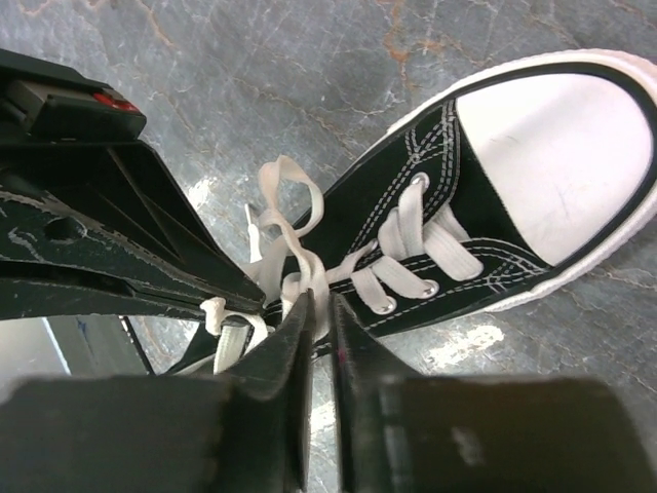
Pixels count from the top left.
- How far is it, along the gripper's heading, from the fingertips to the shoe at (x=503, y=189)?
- Approximately 2.0 cm.
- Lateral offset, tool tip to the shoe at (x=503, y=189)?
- 6.1 cm right.
